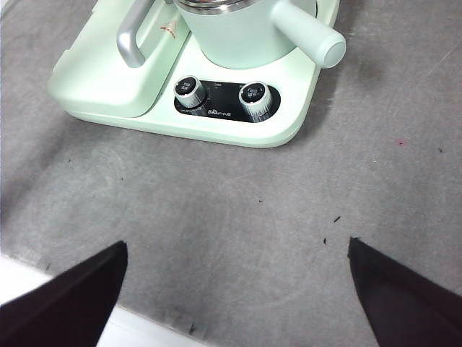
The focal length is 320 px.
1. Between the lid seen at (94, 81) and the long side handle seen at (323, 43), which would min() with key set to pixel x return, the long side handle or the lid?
the lid
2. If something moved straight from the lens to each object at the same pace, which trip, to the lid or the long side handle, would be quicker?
the long side handle
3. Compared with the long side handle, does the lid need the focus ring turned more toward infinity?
yes
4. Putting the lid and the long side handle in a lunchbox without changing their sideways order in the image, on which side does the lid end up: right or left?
left
